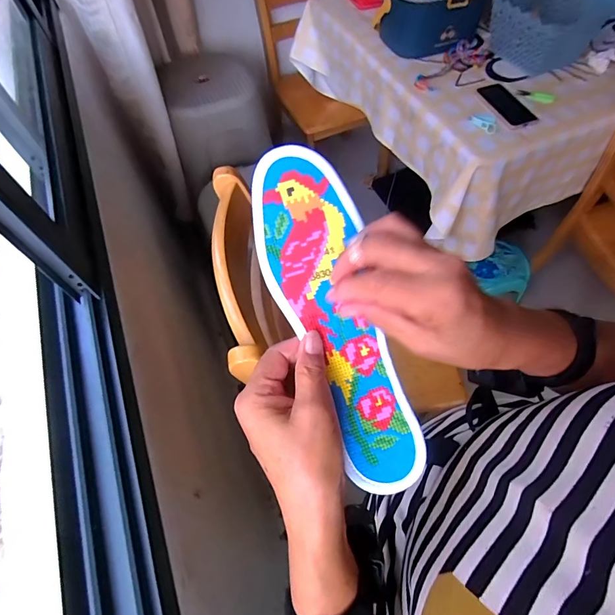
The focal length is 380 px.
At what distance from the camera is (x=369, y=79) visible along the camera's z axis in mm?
1120

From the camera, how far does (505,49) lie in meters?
1.060

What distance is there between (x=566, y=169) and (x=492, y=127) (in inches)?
10.88

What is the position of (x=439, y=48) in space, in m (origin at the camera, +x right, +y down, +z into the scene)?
(0.390, -0.753, 1.095)

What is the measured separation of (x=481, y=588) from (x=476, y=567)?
0.012 metres

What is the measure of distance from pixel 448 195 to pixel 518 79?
46.2 cm

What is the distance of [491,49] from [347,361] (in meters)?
1.240

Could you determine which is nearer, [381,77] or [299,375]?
[299,375]

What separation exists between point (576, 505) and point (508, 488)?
0.042 metres

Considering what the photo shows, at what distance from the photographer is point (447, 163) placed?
0.930m

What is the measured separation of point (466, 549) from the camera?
215 millimetres

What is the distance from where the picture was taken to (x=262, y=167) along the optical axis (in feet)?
0.853

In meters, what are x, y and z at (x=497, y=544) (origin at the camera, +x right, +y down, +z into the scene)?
(0.109, 0.135, 0.204)

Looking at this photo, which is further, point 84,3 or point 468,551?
point 84,3

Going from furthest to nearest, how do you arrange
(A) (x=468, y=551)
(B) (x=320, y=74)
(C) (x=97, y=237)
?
1. (B) (x=320, y=74)
2. (C) (x=97, y=237)
3. (A) (x=468, y=551)

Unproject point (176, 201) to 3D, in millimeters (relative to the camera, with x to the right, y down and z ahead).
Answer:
(-419, -341, 1272)

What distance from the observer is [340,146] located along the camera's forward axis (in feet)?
6.985

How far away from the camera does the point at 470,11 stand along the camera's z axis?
1032 millimetres

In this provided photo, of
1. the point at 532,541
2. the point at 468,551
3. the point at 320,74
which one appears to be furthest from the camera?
the point at 320,74

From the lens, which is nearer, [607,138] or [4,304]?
[607,138]

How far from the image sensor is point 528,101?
98.4 centimetres

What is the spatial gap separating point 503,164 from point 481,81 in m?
0.343

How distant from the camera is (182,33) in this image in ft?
4.361
